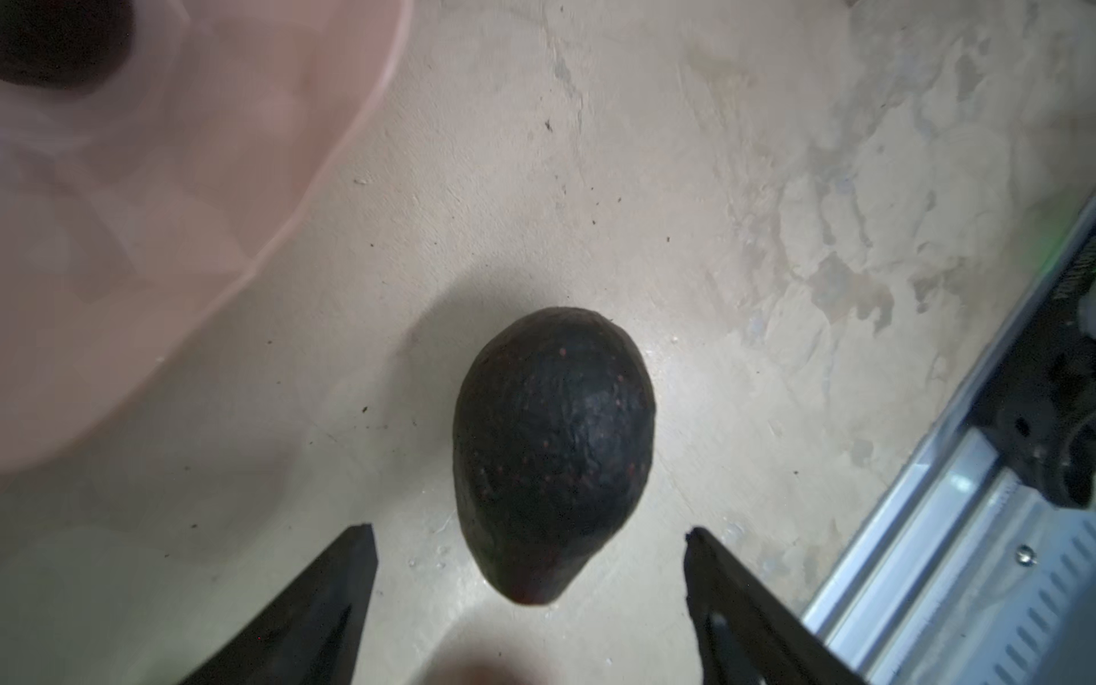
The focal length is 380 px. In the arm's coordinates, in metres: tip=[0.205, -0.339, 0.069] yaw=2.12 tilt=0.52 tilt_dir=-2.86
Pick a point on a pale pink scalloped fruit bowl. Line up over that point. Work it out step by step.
Pale pink scalloped fruit bowl: pixel (161, 174)
Spot straight below the gripper: (523, 541)
Gap right in the image ≈ -0.115 m
Gap up in the image ≈ 0.101 m
Image right, in the arm's axes = (cos(yaw), sin(yaw)) = (cos(2.12), sin(2.12)) = (-0.522, 0.853)
Image up, in the arm's axes = (-sin(yaw), cos(yaw)) = (-0.853, -0.522)
Move = gap right * image right + gap up * image up = -0.115 * (-0.522, 0.853) + 0.101 * (-0.853, -0.522) = (-0.026, -0.151) m
New position = tip + move = (0.205, -0.339) + (-0.026, -0.151) = (0.179, -0.490) m
Length of the move = sqrt((-0.026)^2 + (-0.151)^2) = 0.153 m
Lined up to begin with (within 0.02 m)? 0.153 >= 0.02, so no
